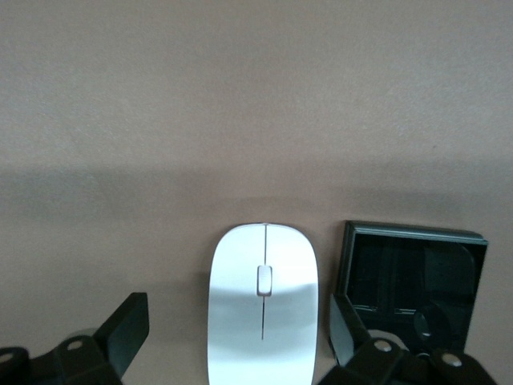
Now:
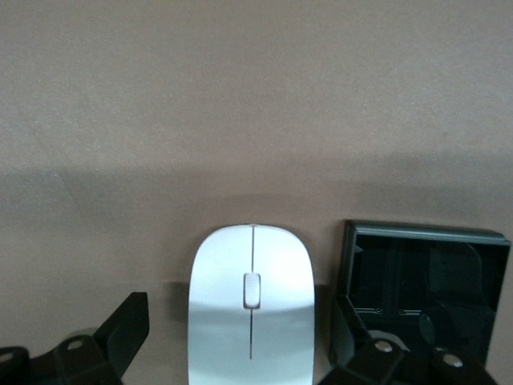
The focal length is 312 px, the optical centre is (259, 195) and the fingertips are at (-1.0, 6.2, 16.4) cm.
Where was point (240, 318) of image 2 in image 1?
[253, 303]
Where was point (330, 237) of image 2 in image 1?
[332, 236]
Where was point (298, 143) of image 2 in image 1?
[306, 152]
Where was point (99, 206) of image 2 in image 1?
[129, 205]
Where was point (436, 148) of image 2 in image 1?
[426, 159]
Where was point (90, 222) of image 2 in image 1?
[121, 219]
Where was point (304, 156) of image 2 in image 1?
[310, 164]
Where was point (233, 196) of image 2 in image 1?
[248, 198]
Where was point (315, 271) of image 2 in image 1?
[319, 265]
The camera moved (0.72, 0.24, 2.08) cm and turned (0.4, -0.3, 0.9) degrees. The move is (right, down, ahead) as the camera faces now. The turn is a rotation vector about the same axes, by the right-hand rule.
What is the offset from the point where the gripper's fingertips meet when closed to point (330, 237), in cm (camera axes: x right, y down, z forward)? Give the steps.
In image 1: (332, 236)
Lens distortion: small
Without the rotation = (332, 236) rotated by (-0.4, 0.3, -0.9) degrees = (334, 237)
Parallax in x = 334 - 330 = 4 px, too small to triangulate
Depth ≈ 15.0 cm
Right of the camera = (x - centre x) · depth / focal length = (330 - 259) · 15.0 / 312 = 3.4 cm
Down from the camera = (y - centre y) · depth / focal length = (237 - 195) · 15.0 / 312 = 2.0 cm
Offset = (right, down, depth) - fingertips = (3.4, 2.0, 15.0) - (-1.0, 6.2, 16.4) = (4.4, -4.2, -1.4) cm
Between the fingers? no
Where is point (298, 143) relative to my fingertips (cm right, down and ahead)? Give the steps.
In image 1: (306, 152)
Lens distortion: small, but the shift is too small to rely on once the turn is undone
Depth ≈ 14.5 cm
Right of the camera = (x - centre x) · depth / focal length = (298 - 259) · 14.5 / 312 = 1.8 cm
Down from the camera = (y - centre y) · depth / focal length = (143 - 195) · 14.5 / 312 = -2.4 cm
Offset = (right, down, depth) - fingertips = (1.8, -2.4, 14.5) - (-1.0, 6.2, 16.4) = (2.8, -8.6, -1.9) cm
Between the fingers? no
